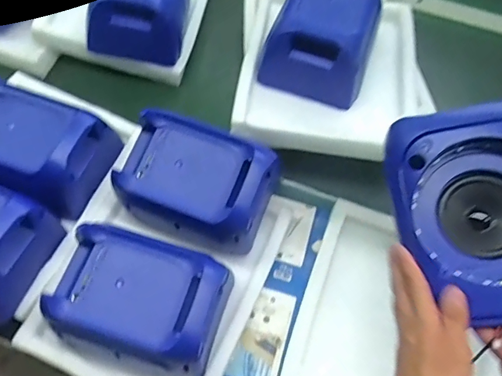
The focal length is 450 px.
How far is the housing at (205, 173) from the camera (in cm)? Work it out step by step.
Edge pixels: (112, 170), (259, 227)
Physical size ≈ 23.3 cm
Size in the image = sqrt((259 - 112)^2 + (227 - 170)^2) = 158 px
Distance = focal length * physical size / size in the image = 450 * 23.3 / 158 = 66.4 cm
